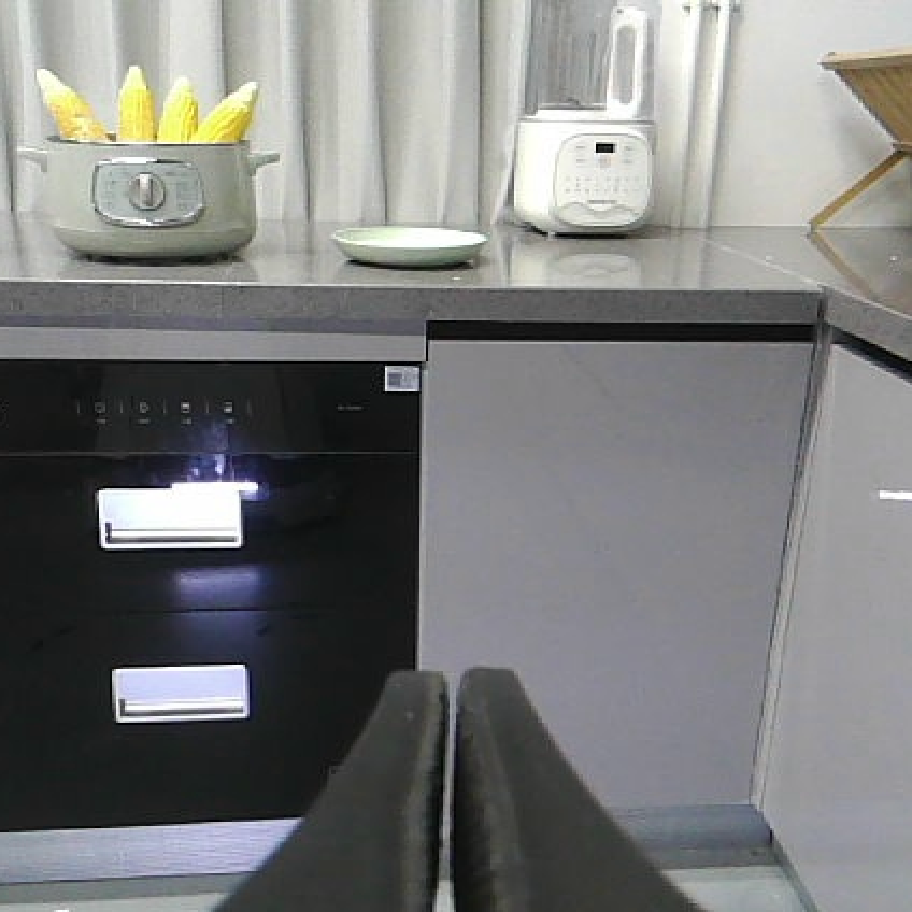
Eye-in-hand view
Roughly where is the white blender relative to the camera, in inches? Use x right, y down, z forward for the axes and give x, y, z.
[7.6, -20.3, 60.8]
